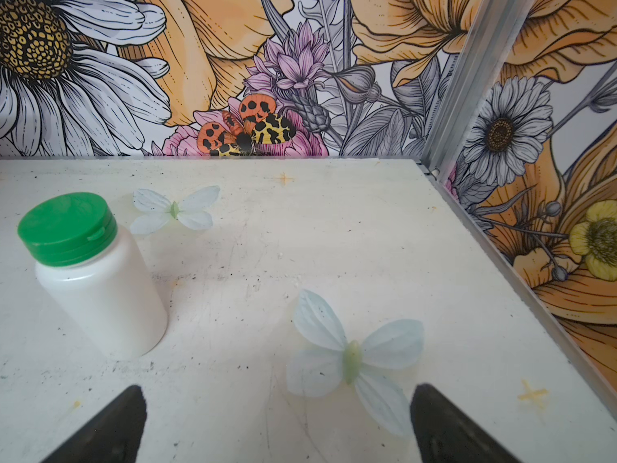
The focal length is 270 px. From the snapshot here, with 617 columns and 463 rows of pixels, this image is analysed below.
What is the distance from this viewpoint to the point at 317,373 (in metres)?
0.199

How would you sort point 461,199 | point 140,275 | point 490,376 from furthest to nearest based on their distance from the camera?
point 461,199 > point 490,376 > point 140,275

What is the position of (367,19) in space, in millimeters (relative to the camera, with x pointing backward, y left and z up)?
(-367, -72, 252)

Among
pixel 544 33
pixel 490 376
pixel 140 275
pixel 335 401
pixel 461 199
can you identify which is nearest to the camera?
pixel 140 275

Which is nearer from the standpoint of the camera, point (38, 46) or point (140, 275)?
point (140, 275)

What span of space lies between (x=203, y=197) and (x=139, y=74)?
7.25 inches

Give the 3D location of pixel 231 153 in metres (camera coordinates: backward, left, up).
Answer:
(-0.438, 0.129, 0.118)

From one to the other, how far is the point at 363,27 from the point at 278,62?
11.6 centimetres

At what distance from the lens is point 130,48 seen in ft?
1.089

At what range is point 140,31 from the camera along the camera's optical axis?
1.063ft

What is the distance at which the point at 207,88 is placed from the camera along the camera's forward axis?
377mm

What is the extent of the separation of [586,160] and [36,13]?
2.013ft

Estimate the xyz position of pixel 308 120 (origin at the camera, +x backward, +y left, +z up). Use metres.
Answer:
(-0.432, 0.004, 0.160)

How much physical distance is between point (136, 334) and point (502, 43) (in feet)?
1.598

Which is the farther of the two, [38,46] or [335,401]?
[38,46]

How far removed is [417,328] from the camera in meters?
0.242

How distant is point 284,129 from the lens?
43.4 cm

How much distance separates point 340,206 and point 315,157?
14.9 cm

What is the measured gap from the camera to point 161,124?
15.38 inches

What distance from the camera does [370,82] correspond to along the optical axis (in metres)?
0.415

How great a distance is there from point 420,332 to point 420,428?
160mm

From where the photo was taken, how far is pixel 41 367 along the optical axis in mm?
168

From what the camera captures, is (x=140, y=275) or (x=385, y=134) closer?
(x=140, y=275)
